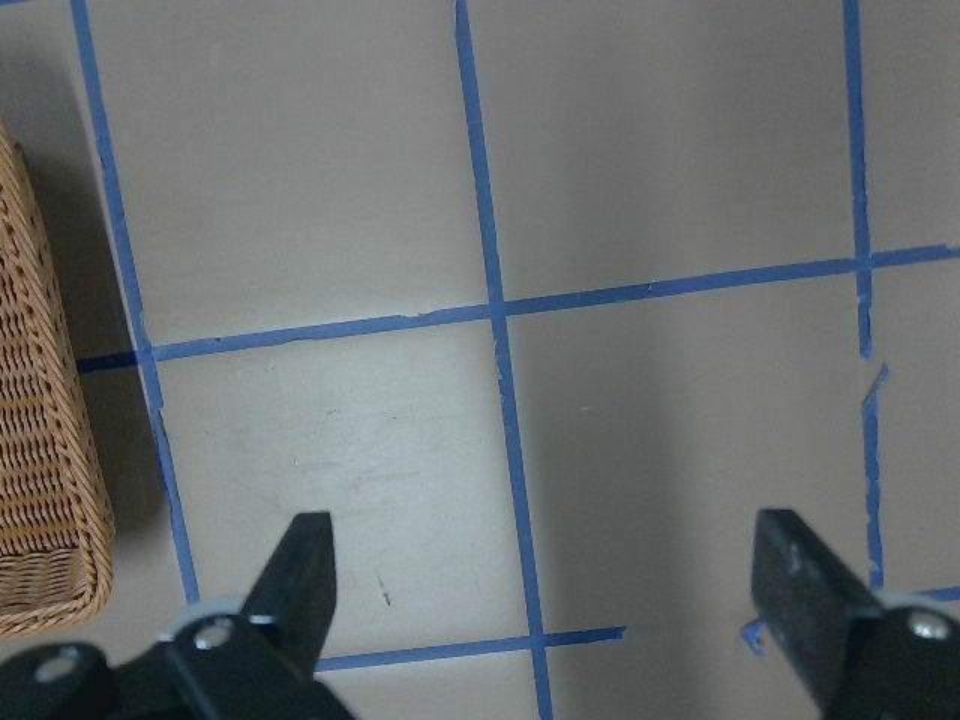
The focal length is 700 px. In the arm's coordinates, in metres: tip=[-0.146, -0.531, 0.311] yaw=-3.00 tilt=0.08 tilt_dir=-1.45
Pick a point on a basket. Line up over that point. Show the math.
Basket: at (54, 506)
Going straight down, the gripper lands at: (519, 359)
Error right in the image: about -0.310 m
Error up in the image: about -0.092 m
Image right, in the arm's axes = (cos(yaw), sin(yaw)) = (cos(-3.00), sin(-3.00)) = (-0.990, -0.141)
Image up, in the arm's axes = (-sin(yaw), cos(yaw)) = (0.141, -0.990)
Move = error right * image right + error up * image up = -0.310 * (-0.990, -0.141) + (-0.092) * (0.141, -0.990) = (0.294, 0.135) m
New position = tip + move = (-0.146, -0.531) + (0.294, 0.135) = (0.148, -0.396) m
Length of the move = sqrt(0.294^2 + 0.135^2) = 0.324 m
Lined up before the move (within 0.02 m)? 0.324 >= 0.02, so no
